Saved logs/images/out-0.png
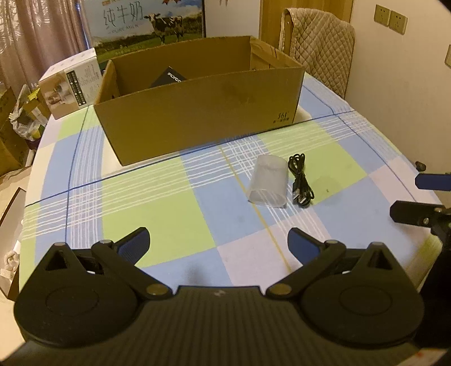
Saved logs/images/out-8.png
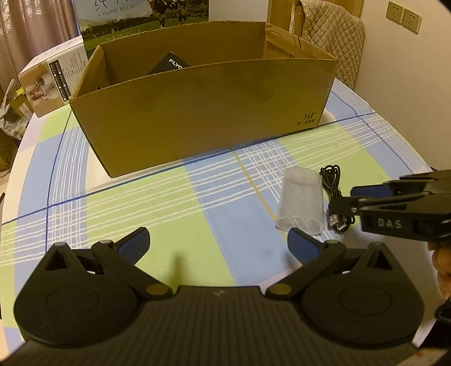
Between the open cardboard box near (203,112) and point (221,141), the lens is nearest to the open cardboard box near (203,112).
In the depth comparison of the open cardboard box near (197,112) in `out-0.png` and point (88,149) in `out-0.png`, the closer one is the open cardboard box near (197,112) in `out-0.png`.
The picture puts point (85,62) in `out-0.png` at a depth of 365 millimetres.
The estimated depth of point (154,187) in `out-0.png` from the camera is 302 millimetres.
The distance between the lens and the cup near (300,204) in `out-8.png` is 209 millimetres.
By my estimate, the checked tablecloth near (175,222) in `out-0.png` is 266 millimetres from the camera.
